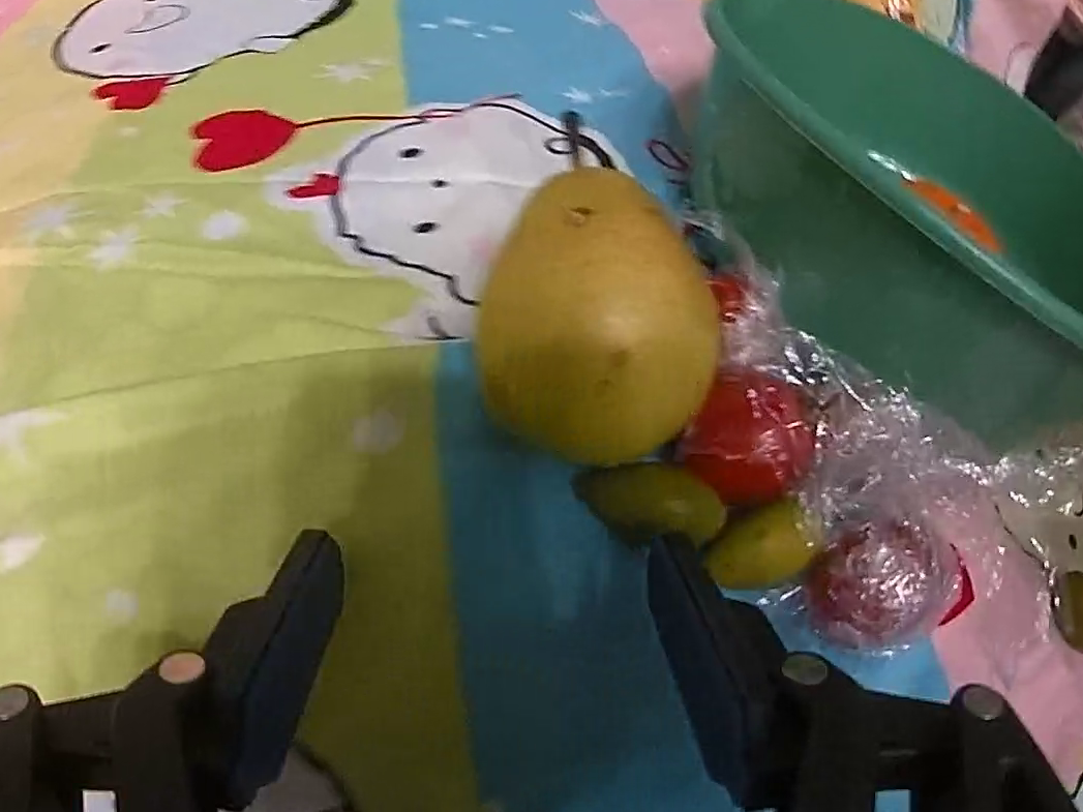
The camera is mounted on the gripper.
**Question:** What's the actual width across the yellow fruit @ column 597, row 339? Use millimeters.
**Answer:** Around 49 millimetres.

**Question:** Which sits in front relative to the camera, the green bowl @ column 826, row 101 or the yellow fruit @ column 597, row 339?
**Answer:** The yellow fruit.

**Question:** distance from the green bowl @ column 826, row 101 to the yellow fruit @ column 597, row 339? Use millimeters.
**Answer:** Around 217 millimetres.

